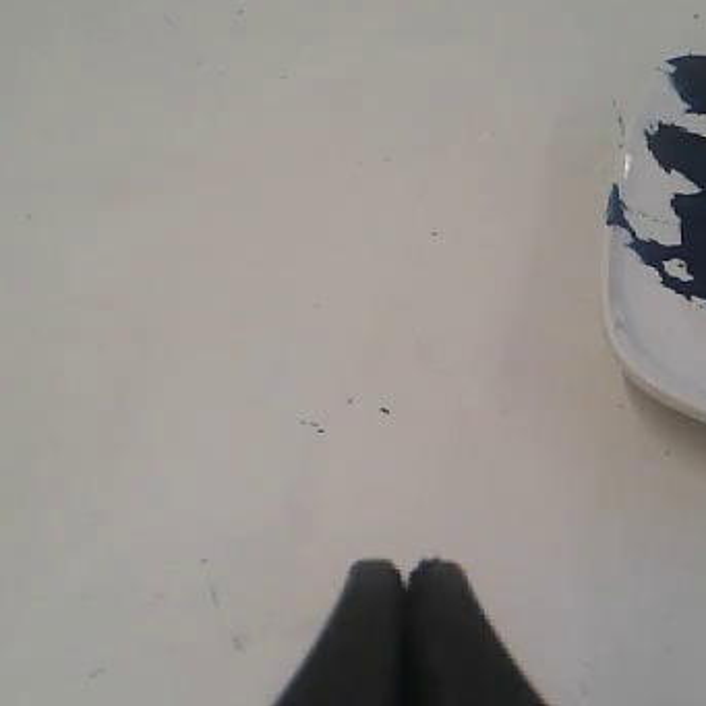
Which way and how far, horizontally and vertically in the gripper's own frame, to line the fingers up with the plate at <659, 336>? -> 8.6 cm right / 3.8 cm down
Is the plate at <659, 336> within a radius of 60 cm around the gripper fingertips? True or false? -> true
